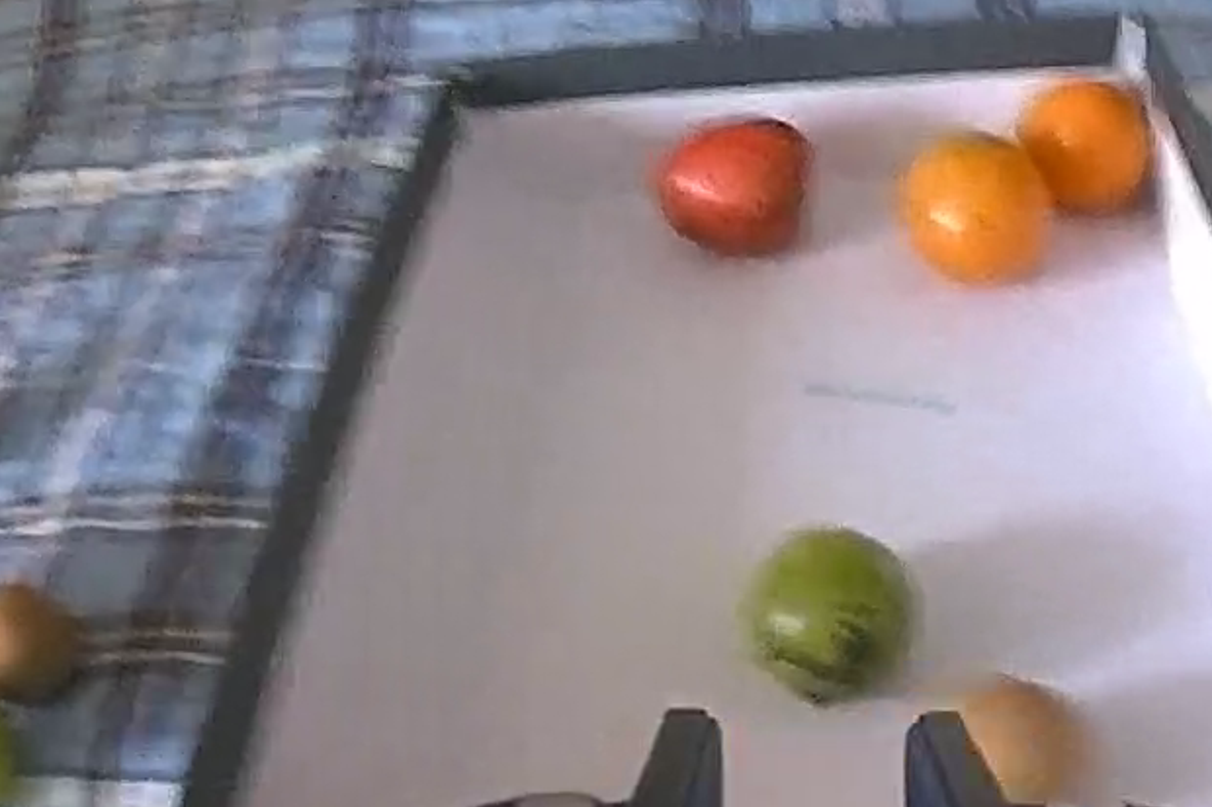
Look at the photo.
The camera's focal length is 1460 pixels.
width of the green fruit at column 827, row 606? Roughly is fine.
1 in
